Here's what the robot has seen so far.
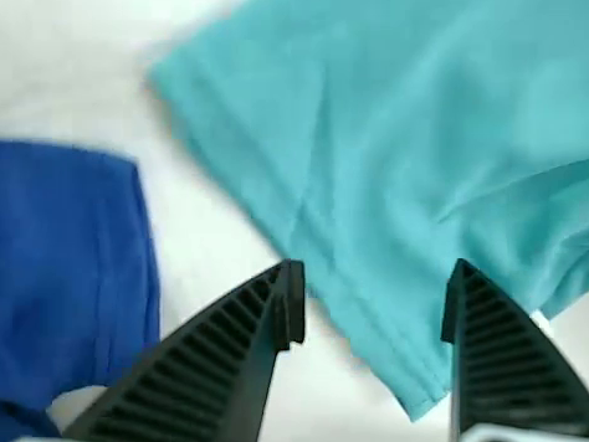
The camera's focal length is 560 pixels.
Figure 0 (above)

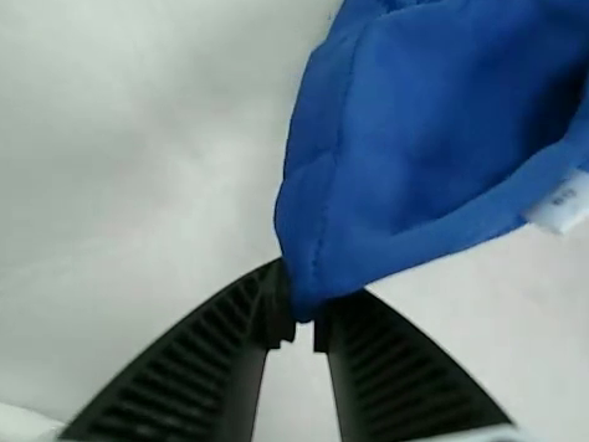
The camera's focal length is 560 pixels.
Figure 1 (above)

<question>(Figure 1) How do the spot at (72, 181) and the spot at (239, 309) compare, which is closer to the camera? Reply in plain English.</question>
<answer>It's the spot at (239, 309).</answer>
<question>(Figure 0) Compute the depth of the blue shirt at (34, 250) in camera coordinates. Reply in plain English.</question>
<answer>It's 19.7 centimetres away.</answer>
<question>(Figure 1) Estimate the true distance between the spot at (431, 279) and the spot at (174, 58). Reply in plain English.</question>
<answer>Somewhere around 11.8 centimetres.</answer>
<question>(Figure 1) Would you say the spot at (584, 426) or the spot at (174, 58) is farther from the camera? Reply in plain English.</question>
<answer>The farther one is the spot at (584, 426).</answer>
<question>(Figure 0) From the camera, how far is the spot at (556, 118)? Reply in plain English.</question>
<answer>Around 18.1 centimetres.</answer>
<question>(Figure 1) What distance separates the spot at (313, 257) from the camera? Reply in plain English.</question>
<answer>Around 12.2 centimetres.</answer>
